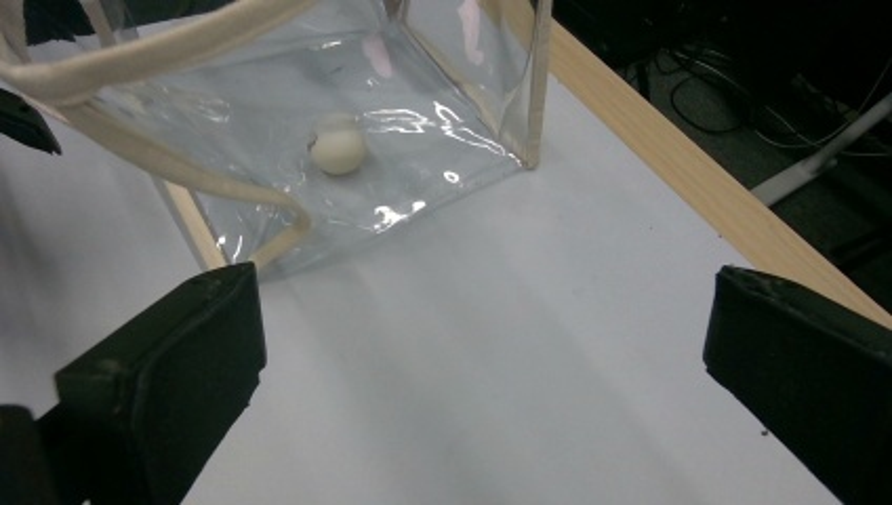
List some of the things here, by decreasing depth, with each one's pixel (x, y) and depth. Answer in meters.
clear plastic bag: [299, 133], 0.348 m
white ball: [339, 144], 0.334 m

